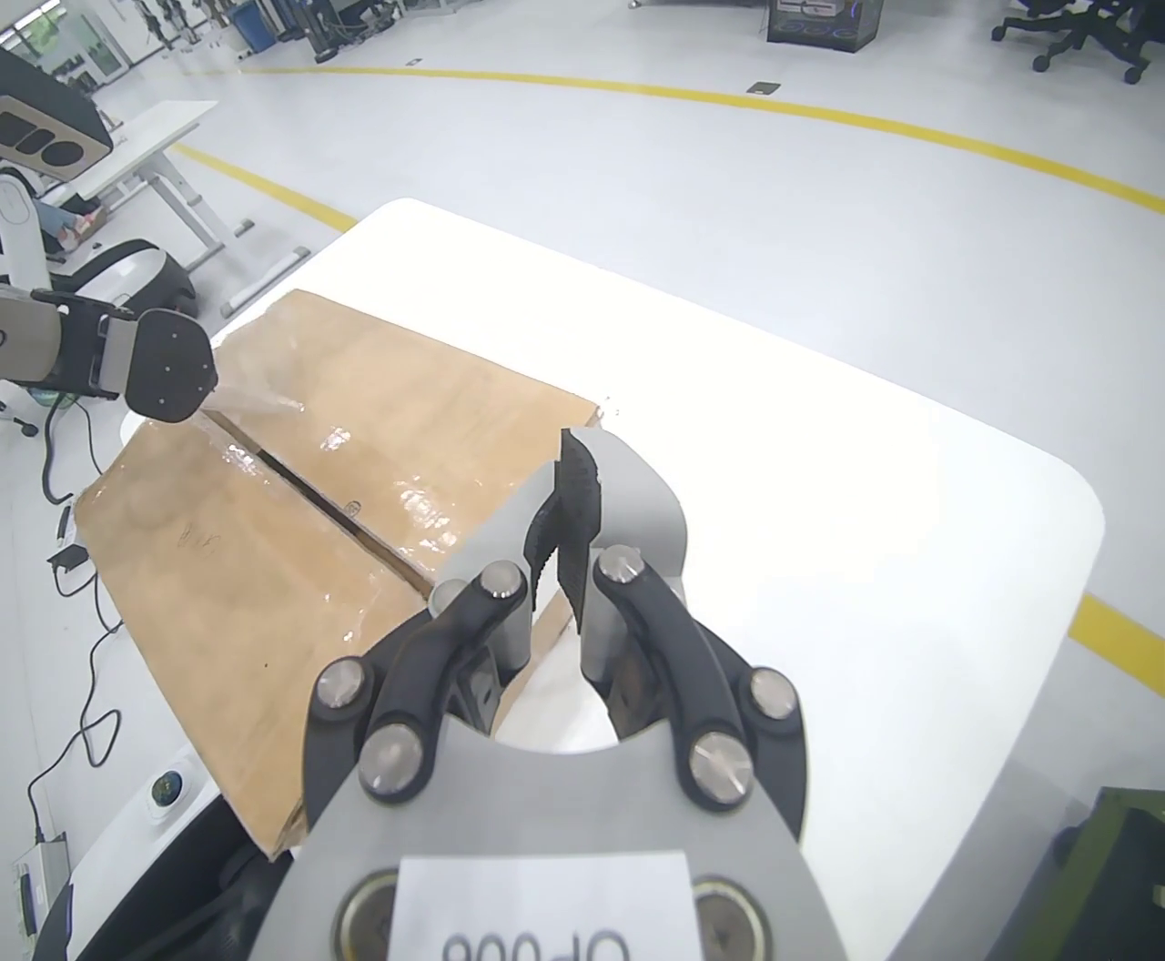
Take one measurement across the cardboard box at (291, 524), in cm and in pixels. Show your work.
True size ≈ 24.0 cm
Edges: (167, 701), (423, 337)
Size in the image = √((423 - 167)² + (701 - 337)²) = 445 px
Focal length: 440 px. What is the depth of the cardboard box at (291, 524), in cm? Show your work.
Distance = focal length · true size / size in the image = 440 · 24.0 / 445 = 23.7 cm
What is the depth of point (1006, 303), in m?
1.050
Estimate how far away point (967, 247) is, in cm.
116.2
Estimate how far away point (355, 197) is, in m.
2.154
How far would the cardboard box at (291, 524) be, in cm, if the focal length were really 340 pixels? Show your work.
Distance = focal length · true size / size in the image = 340 · 24.0 / 445 = 18.3 cm
